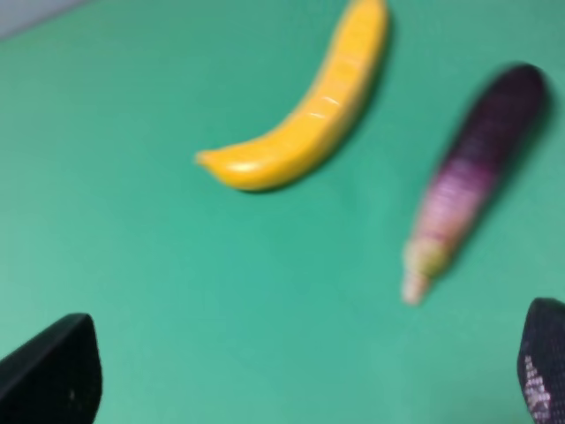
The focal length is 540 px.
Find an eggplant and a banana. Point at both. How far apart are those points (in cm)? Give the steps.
Eggplant: pixel (505, 112), depth ≈ 34.0 cm
Banana: pixel (266, 162), depth ≈ 37.1 cm
Gap in the image plane ≈ 15.4 cm
Depth gap = 37.1 - 34.0 = 3.1 cm
Total distance = √(gap in the image plane² + depth gap²) = √(15.4² + 3.1²) = 15.7 cm
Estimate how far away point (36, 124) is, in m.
0.455
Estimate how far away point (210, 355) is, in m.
0.365
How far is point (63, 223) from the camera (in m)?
0.419
